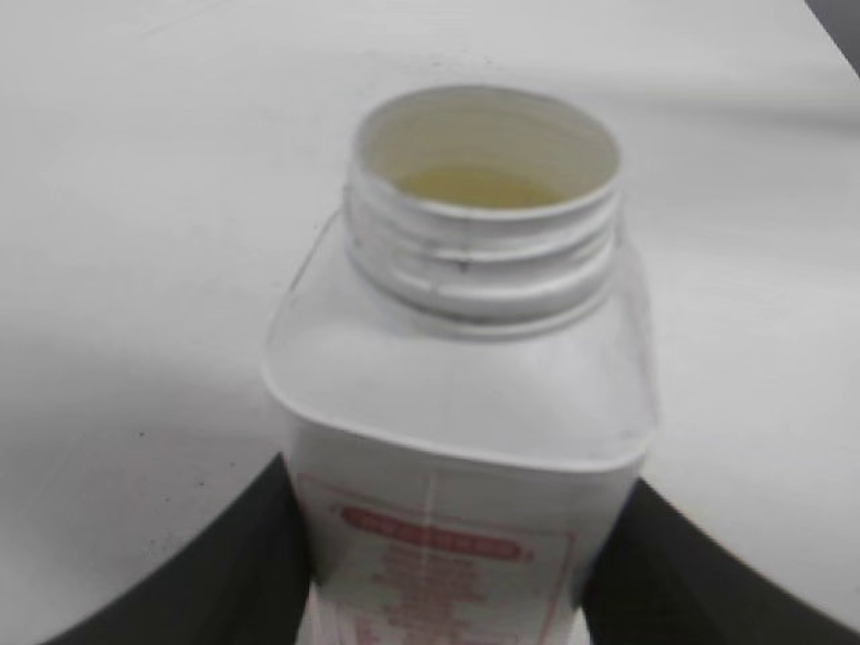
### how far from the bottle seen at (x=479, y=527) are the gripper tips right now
Something like 3.8 centimeters.

